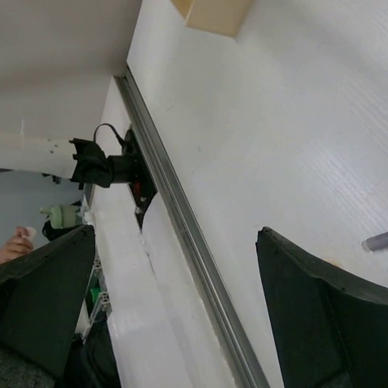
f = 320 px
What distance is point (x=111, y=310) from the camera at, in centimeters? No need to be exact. Approx. 95 centimeters.
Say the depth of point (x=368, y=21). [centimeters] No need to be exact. Approx. 27 centimeters.
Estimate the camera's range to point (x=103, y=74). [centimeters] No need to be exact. Approx. 81 centimeters.
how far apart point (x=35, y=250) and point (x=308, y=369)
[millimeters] Approx. 93 millimeters.
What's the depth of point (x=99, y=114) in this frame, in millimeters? Approx. 912 millimeters.
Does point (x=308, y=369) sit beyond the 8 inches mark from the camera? No.
